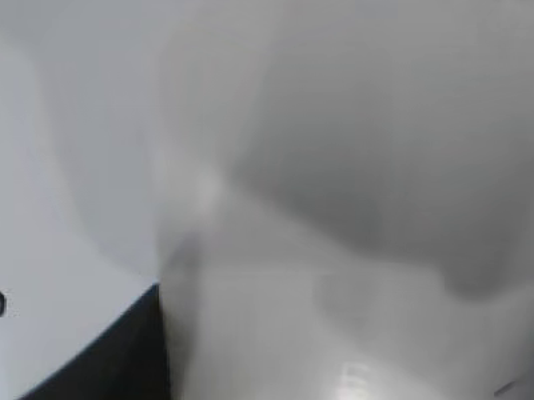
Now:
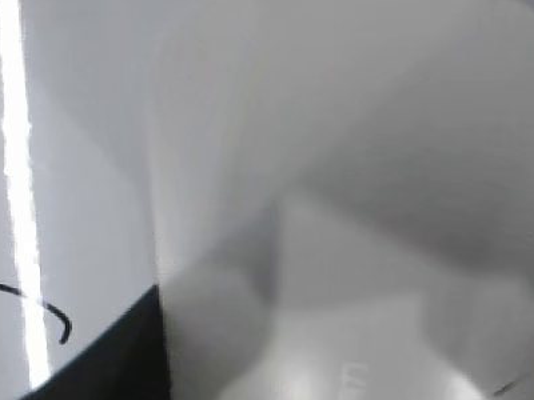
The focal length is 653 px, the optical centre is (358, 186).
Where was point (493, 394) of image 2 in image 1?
moved
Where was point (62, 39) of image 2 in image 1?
out of view
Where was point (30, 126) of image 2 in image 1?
out of view
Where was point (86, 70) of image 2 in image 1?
out of view
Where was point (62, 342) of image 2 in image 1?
out of view
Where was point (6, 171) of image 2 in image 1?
out of view
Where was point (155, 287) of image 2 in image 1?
on the gripper
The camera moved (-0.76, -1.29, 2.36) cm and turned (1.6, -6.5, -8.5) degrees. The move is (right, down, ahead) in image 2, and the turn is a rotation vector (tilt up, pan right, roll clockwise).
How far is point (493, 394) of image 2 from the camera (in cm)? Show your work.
Same point in image 1: it moved, so can't triangulate
Estimated depth ≈ 11.1 cm
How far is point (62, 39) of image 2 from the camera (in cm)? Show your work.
Same point in image 1: out of view, so can't triangulate
Estimated depth ≈ 14.5 cm
